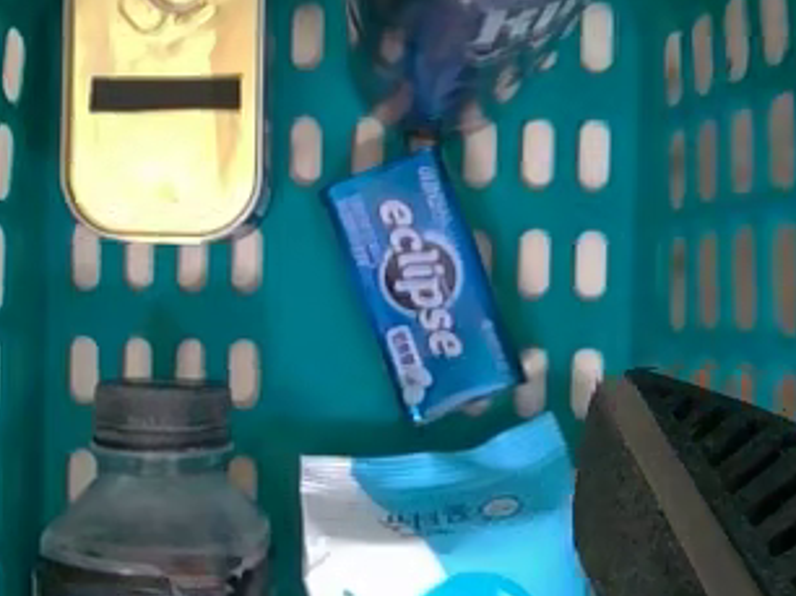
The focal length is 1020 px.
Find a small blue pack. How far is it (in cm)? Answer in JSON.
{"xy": [420, 274], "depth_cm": 30.0}
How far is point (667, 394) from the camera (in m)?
0.110
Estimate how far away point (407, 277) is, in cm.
30.1
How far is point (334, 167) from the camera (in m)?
0.324
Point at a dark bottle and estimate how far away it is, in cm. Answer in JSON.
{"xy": [154, 573], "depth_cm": 26.3}
